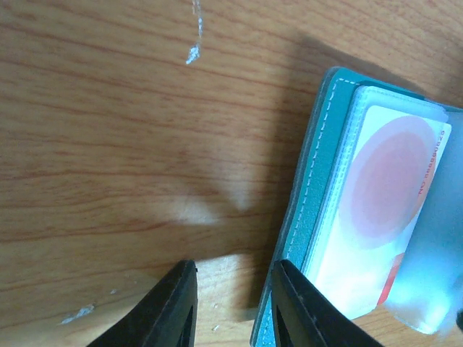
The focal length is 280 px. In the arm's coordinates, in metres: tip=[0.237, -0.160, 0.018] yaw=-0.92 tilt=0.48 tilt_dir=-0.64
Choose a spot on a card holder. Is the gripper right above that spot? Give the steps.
Card holder: pixel (346, 90)
Where the gripper would land: (223, 264)
Error right in the image ≈ 0.033 m
Error up in the image ≈ 0.060 m
Image right, in the arm's axes = (cos(yaw), sin(yaw)) = (cos(-0.92), sin(-0.92)) = (0.606, -0.796)
Image up, in the arm's axes = (-sin(yaw), cos(yaw)) = (0.796, 0.606)
Move = error right * image right + error up * image up = 0.033 * (0.606, -0.796) + 0.060 * (0.796, 0.606) = (0.068, 0.010) m
Goal = tip + move = (0.237, -0.160) + (0.068, 0.010) = (0.305, -0.150) m
Length of the move = sqrt(0.068^2 + 0.010^2) = 0.069 m
Lined up (within 0.02 m)? 0.069 >= 0.02, so no
